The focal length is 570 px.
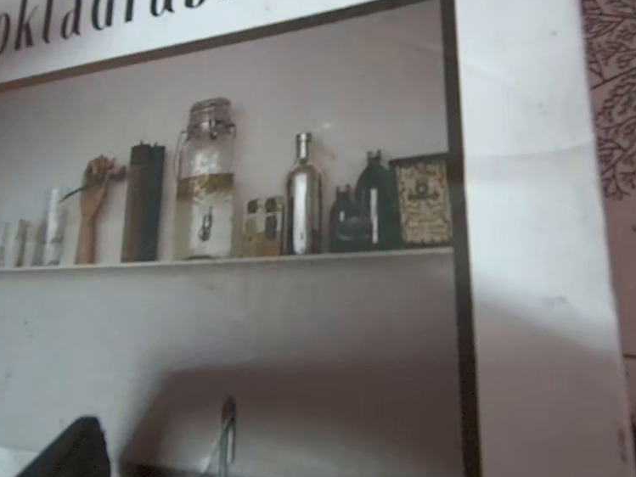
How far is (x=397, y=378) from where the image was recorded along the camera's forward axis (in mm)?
90

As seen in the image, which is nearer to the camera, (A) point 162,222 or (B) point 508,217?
(B) point 508,217

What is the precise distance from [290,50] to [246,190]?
2.6cm

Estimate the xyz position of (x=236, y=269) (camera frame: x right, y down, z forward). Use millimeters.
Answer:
(-14, 4, 103)

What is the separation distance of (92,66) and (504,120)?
0.089 meters

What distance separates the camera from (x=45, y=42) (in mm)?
131

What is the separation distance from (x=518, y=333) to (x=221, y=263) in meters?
0.051

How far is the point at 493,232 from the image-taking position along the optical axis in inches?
3.35

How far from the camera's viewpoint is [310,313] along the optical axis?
9.7cm

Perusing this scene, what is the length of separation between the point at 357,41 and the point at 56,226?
0.072 meters

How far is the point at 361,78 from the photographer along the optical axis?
97mm

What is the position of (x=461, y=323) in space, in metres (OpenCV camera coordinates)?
(0.021, 0.011, 0.086)

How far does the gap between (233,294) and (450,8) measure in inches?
2.32

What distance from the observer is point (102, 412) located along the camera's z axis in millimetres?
111

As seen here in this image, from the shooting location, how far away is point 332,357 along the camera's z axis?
95 millimetres

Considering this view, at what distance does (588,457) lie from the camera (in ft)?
0.258

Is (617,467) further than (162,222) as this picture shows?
No

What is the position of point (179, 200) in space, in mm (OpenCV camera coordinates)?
(-26, -7, 110)

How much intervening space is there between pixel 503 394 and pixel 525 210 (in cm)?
2.4

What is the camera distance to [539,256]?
82 mm

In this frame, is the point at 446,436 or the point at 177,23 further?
the point at 177,23
